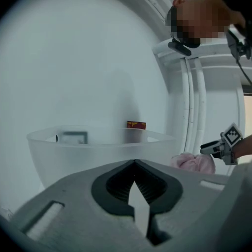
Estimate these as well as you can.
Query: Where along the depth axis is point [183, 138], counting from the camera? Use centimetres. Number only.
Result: 68.7
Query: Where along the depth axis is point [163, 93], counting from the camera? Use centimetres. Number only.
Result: 86.7
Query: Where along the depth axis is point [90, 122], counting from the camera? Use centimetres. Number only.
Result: 37.2
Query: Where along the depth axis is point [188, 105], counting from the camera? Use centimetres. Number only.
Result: 64.5
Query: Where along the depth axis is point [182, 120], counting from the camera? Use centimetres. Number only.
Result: 88.7
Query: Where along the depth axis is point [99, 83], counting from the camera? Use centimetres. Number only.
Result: 37.3
